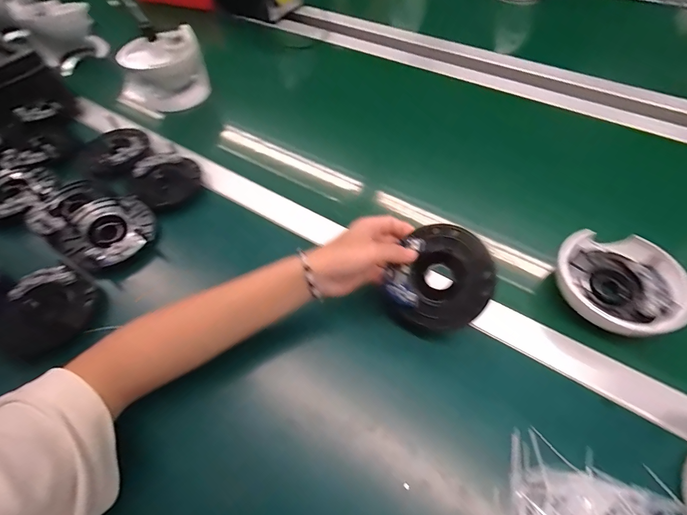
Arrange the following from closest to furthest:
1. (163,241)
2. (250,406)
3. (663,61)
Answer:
1. (250,406)
2. (163,241)
3. (663,61)

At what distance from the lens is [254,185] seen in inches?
21.68

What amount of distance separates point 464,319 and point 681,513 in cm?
21.3

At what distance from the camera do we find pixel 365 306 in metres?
0.40

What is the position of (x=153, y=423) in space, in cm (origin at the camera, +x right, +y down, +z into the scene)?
(-17.8, 15.7, 33.5)

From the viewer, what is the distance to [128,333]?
11.92 inches

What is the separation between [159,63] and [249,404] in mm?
552

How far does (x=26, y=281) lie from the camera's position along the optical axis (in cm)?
39.8

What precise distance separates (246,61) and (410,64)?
0.41 metres

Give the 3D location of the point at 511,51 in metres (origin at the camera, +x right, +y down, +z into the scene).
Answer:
(0.470, -0.571, 0.971)

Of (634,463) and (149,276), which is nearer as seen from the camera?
(634,463)

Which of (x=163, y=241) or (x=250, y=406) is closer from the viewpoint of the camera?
(x=250, y=406)

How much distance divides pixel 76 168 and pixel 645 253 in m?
0.75

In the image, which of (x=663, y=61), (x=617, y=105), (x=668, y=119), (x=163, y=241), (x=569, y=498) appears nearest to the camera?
(x=569, y=498)

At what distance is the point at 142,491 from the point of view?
1.050 feet

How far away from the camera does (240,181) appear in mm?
537

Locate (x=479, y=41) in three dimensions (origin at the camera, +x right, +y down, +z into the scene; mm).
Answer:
(399, -624, 1019)

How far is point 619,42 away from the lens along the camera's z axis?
2.975 feet

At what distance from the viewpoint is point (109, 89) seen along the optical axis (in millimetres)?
793

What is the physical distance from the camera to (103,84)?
78.1cm

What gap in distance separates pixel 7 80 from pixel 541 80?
1078 mm

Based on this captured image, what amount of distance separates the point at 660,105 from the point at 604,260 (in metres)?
0.50

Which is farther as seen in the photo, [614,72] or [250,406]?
[614,72]
